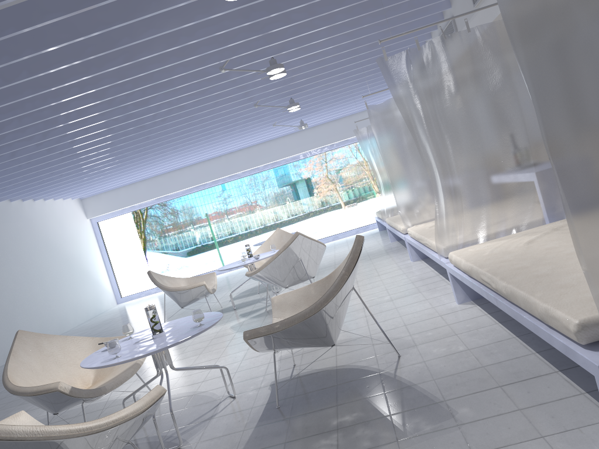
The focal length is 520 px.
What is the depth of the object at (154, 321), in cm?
297.3
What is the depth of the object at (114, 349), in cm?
272.5
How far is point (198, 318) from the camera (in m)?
2.89
